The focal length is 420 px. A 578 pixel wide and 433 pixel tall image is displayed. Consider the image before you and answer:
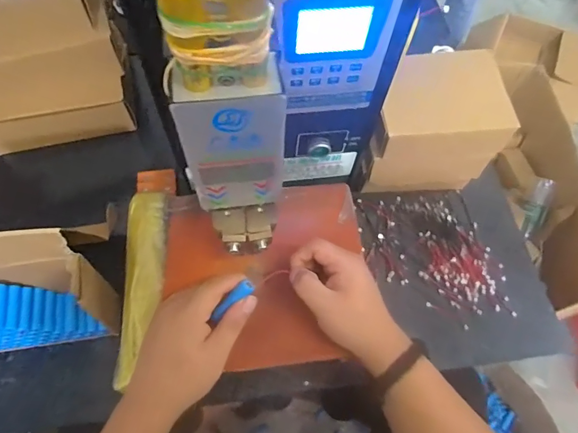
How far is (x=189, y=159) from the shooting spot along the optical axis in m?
0.291

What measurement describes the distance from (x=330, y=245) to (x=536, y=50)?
5.186 ft

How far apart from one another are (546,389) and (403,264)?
0.876m

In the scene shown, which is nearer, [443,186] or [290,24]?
[290,24]

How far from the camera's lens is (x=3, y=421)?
481 millimetres

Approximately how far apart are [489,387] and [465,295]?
0.654 meters

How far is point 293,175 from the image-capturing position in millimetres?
553

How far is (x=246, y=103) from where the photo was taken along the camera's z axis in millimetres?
256

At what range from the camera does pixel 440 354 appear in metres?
0.538

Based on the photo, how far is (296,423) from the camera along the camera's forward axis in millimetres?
1090

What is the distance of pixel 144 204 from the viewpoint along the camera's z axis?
0.479 meters

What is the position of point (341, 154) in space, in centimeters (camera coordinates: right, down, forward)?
(6.8, -8.0, 54.0)

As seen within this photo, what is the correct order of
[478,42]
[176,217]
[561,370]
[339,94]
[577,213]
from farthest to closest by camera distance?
[478,42]
[561,370]
[577,213]
[176,217]
[339,94]

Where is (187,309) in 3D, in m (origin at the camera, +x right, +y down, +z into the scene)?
(-0.089, 0.081, 0.367)

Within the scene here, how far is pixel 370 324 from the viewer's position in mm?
375

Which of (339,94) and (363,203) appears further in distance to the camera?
(363,203)

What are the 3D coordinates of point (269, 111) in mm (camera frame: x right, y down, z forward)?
(-12, -66, 261)

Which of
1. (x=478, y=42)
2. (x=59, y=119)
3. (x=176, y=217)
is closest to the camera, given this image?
(x=176, y=217)

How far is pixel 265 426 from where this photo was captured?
1.082m

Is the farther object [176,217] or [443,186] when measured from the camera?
[443,186]

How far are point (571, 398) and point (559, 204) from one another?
1.691 feet

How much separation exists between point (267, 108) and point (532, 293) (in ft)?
1.587

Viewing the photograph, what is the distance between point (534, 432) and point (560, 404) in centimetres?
23.7
